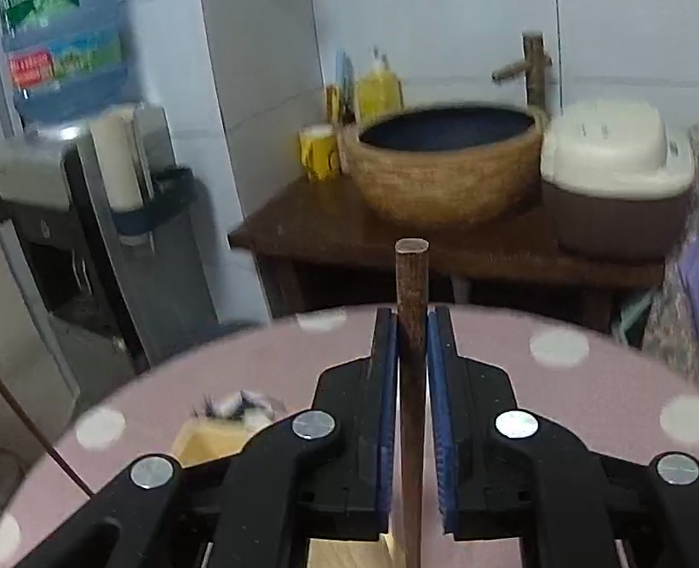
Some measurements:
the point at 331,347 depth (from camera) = 677mm
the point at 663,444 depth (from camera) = 434mm
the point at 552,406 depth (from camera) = 519mm
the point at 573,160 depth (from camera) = 653mm
